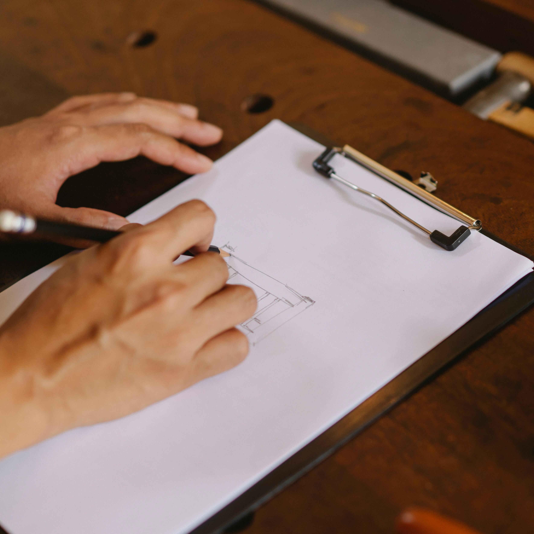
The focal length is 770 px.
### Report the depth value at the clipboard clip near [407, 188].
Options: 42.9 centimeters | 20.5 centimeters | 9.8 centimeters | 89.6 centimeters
42.9 centimeters

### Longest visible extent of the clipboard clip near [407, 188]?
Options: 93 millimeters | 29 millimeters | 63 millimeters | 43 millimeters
93 millimeters

